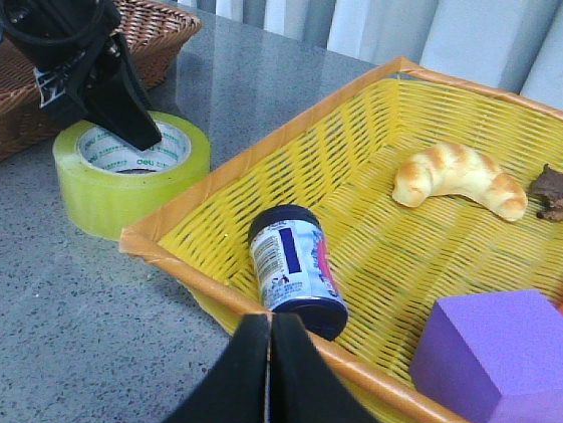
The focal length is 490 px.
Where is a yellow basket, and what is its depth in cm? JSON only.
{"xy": [396, 256], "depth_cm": 37.1}
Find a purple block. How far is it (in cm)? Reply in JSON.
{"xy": [499, 357], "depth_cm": 22.8}
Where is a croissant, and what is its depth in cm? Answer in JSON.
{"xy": [448, 168], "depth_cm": 41.7}
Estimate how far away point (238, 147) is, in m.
0.474
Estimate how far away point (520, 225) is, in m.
0.419
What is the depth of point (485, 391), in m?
0.223
